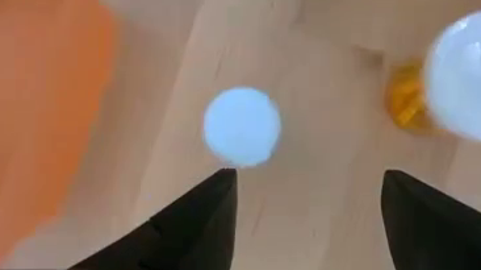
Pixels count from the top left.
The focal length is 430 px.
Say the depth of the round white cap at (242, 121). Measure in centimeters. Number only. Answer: 14.6
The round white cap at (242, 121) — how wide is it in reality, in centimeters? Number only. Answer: 2.6
